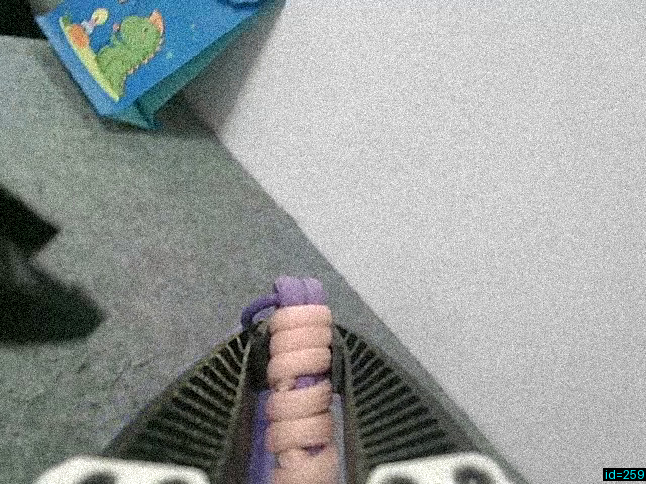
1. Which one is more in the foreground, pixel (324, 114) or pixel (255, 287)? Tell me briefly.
That would be pixel (255, 287).
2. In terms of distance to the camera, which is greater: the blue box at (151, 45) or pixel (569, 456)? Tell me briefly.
The blue box at (151, 45) sits farther back.
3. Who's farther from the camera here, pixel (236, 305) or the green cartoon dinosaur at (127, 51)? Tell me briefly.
The green cartoon dinosaur at (127, 51), it's more distant.
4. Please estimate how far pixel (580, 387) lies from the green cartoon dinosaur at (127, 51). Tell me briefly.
Straight line: 659 millimetres.
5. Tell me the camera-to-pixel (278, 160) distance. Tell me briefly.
Approximately 620 millimetres.
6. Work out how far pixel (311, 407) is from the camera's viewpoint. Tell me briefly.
Its depth is about 108 millimetres.
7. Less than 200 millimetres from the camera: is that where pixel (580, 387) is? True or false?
False
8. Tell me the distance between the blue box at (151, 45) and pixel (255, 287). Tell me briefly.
Somewhere around 342 millimetres.
